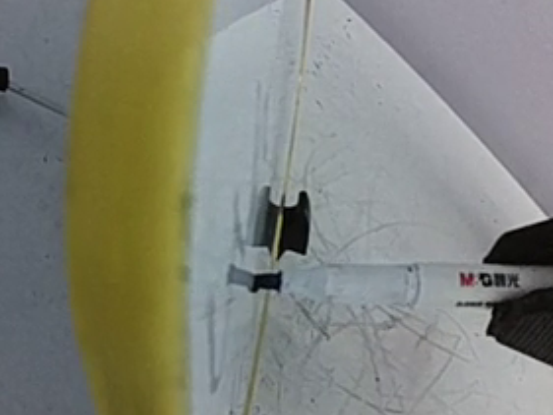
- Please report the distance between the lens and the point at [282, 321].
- 12.2 inches
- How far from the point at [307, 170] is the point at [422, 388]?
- 5.5 inches
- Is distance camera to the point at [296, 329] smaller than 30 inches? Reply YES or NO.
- YES
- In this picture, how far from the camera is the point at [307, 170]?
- 15.4 inches
